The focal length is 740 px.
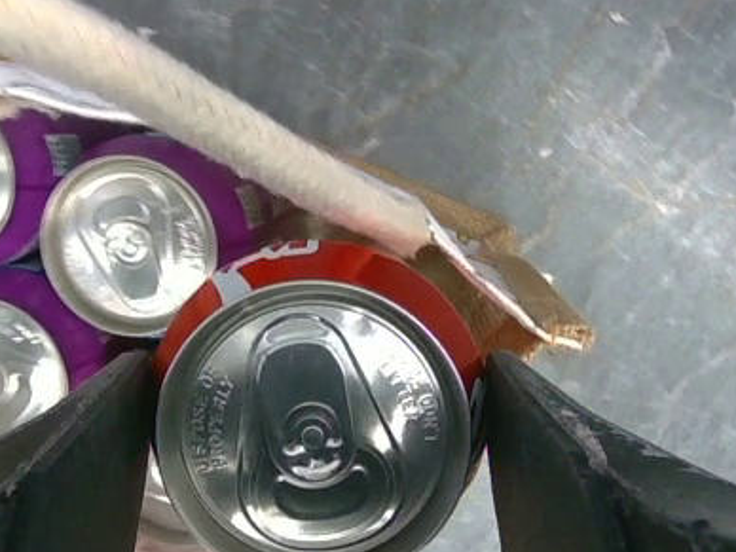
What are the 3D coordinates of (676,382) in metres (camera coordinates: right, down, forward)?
(0.134, 0.046, 0.330)

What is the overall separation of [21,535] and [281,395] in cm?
5.4

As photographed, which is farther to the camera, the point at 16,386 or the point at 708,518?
the point at 16,386

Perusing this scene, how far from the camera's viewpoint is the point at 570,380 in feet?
1.092

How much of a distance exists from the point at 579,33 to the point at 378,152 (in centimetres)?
9.5

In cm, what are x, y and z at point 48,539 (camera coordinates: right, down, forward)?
(-3.7, 3.1, 8.5)

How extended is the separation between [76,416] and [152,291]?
0.128 metres

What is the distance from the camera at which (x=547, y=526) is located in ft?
0.338

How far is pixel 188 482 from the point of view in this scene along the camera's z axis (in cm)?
12.7

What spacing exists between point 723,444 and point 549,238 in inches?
4.80

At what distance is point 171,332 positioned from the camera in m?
0.130

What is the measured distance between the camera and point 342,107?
315 millimetres

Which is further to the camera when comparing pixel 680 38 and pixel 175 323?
pixel 680 38

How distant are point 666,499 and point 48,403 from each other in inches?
7.90

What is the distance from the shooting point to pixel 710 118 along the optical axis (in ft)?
1.006

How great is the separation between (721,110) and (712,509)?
27.2 cm

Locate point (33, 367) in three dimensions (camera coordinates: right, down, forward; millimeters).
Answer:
(-105, 29, 227)

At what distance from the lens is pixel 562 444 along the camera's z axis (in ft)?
0.317

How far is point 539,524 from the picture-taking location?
106mm

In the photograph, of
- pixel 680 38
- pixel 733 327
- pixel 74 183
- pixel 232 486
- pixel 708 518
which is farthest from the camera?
pixel 733 327

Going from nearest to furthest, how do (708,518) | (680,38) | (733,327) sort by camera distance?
(708,518) < (680,38) < (733,327)

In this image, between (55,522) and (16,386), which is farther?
(16,386)

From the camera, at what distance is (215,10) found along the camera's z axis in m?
0.310
